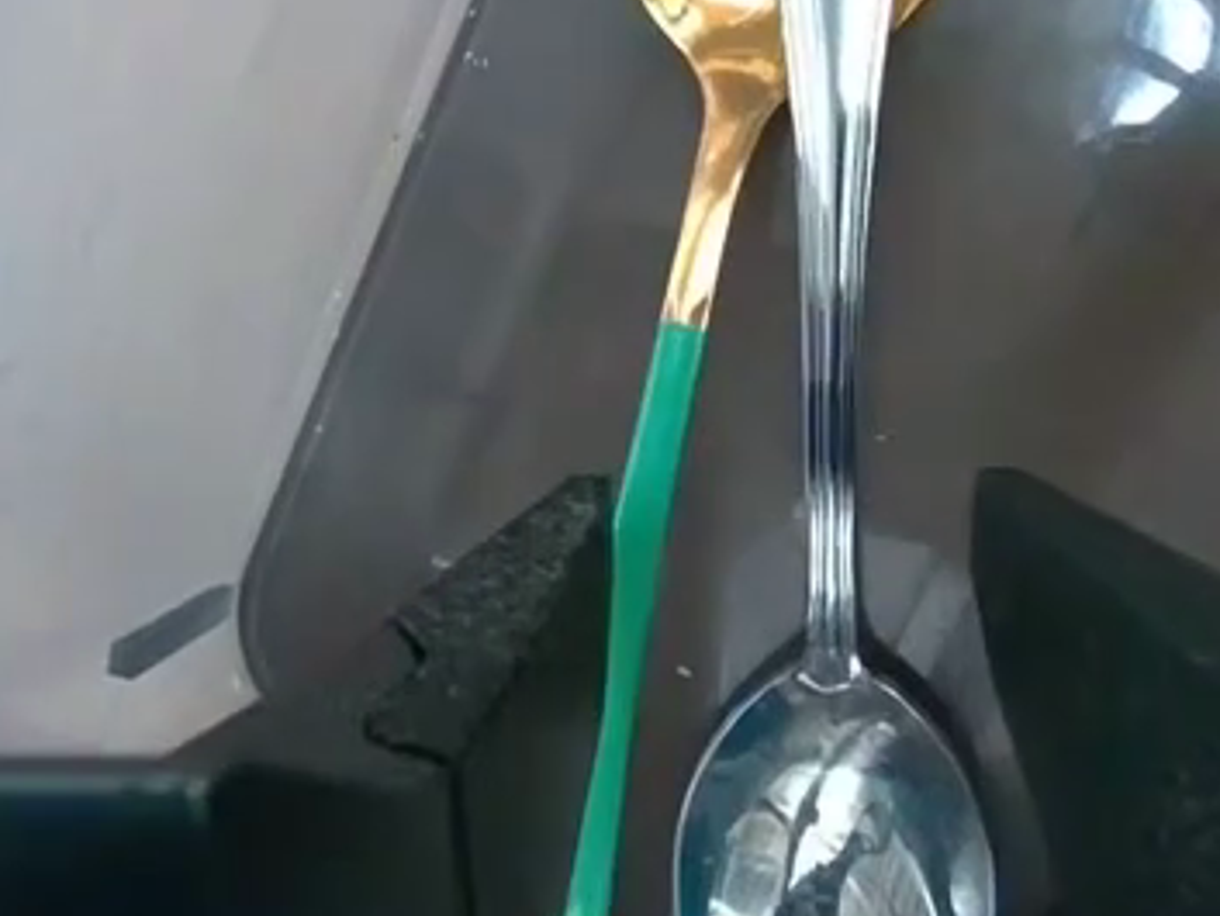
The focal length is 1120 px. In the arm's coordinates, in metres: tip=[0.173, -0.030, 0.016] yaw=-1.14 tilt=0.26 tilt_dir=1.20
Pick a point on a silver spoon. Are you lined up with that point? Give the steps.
Silver spoon: pixel (824, 381)
Spot straight below the gripper: (817, 436)
Gap right in the image ~ 0.000 m
Gap up in the image ~ 0.008 m
Image right, in the arm's axes = (cos(yaw), sin(yaw)) = (cos(-1.14), sin(-1.14)) = (0.418, -0.909)
Image up, in the arm's axes = (-sin(yaw), cos(yaw)) = (0.909, 0.418)
Move = gap right * image right + gap up * image up = 0.000 * (0.418, -0.909) + 0.008 * (0.909, 0.418) = (0.007, 0.003) m
Goal = tip + move = (0.173, -0.030) + (0.007, 0.003) = (0.180, -0.027) m
Distance to move = sqrt(0.007**2 + 0.003**2) = 0.008 m
Lined up (within 0.02 m)? 0.008 < 0.02, so yes
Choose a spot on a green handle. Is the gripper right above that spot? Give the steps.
Green handle: pixel (651, 458)
Spot straight below the gripper: (817, 436)
Gap right in the image ~ -0.022 m
Gap up in the image ~ -0.004 m
Image right, in the arm's axes = (cos(yaw), sin(yaw)) = (cos(-1.14), sin(-1.14)) = (0.418, -0.909)
Image up, in the arm's axes = (-sin(yaw), cos(yaw)) = (0.909, 0.418)
Move = gap right * image right + gap up * image up = -0.022 * (0.418, -0.909) + (-0.004) * (0.909, 0.418) = (-0.013, 0.018) m
Goal = tip + move = (0.173, -0.030) + (-0.013, 0.018) = (0.160, -0.012) m
Distance to move = sqrt((-0.013)**2 + 0.018**2) = 0.022 m
Lined up (within 0.02 m)? 0.022 >= 0.02, so no
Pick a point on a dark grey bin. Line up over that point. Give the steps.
Dark grey bin: pixel (198, 281)
Spot straight below the gripper: (817, 436)
Gap right in the image ~ -0.088 m
Gap up in the image ~ 0.016 m
Image right, in the arm's axes = (cos(yaw), sin(yaw)) = (cos(-1.14), sin(-1.14)) = (0.418, -0.909)
Image up, in the arm's axes = (-sin(yaw), cos(yaw)) = (0.909, 0.418)
Move = gap right * image right + gap up * image up = -0.088 * (0.418, -0.909) + 0.016 * (0.909, 0.418) = (-0.022, 0.087) m
Goal = tip + move = (0.173, -0.030) + (-0.022, 0.087) = (0.151, 0.057) m
Distance to move = sqrt((-0.022)**2 + 0.087**2) = 0.090 m
Already lined up (within 0.02 m)? 0.090 >= 0.02, so no
